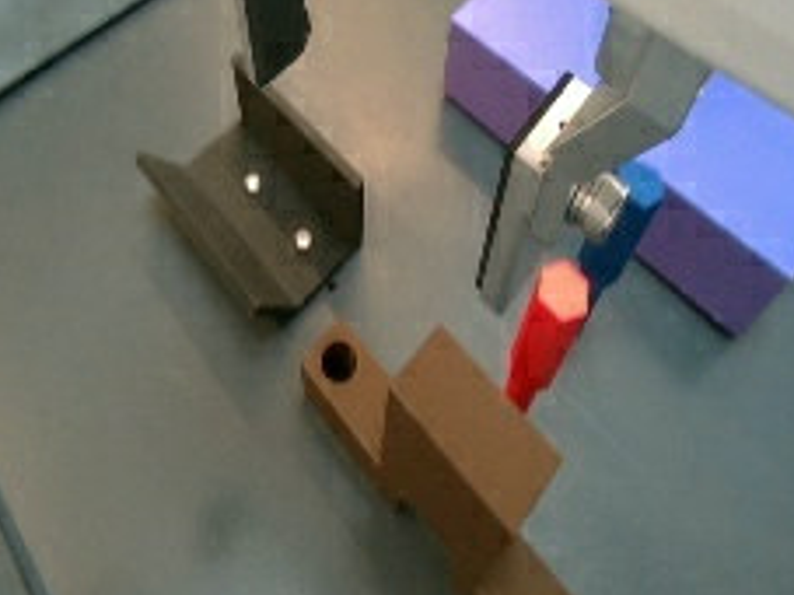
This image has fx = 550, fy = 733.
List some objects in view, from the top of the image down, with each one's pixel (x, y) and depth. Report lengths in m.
black metal bracket: [271, 208]; 0.366 m
red hexagonal peg: [554, 320]; 0.225 m
brown block with holes: [341, 376]; 0.321 m
brown block with holes: [456, 449]; 0.199 m

